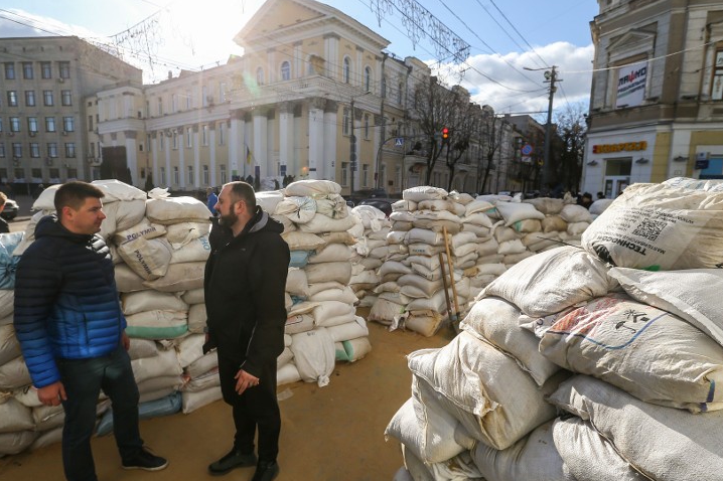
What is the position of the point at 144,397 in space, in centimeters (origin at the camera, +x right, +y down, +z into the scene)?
(-176, 127, 299)

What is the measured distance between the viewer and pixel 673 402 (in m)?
1.17

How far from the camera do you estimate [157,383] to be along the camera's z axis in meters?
2.97

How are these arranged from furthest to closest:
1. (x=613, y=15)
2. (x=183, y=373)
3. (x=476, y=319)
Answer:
(x=613, y=15), (x=183, y=373), (x=476, y=319)

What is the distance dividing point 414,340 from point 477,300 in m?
2.86

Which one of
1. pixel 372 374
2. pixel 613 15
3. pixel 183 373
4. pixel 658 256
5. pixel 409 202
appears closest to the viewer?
pixel 658 256

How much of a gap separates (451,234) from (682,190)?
373cm

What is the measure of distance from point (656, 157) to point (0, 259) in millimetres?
20806

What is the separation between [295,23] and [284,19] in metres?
2.27

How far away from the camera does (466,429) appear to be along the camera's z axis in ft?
5.55

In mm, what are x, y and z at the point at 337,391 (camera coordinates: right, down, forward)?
(-234, 1457, 3642)

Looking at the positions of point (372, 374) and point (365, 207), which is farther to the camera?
point (365, 207)

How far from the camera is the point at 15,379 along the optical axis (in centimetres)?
238

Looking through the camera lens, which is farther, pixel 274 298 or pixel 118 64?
pixel 118 64

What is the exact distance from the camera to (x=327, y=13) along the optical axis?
84.9ft

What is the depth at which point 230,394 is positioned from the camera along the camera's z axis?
2514mm

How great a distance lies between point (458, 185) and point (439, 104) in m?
20.6

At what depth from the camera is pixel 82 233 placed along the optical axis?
81.6 inches

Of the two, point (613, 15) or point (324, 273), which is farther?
point (613, 15)

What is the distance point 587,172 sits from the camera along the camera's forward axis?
19559mm

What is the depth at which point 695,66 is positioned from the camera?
1570cm

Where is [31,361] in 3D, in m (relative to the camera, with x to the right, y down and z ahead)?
(-1.73, 0.63, 1.91)

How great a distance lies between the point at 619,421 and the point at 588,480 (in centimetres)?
21
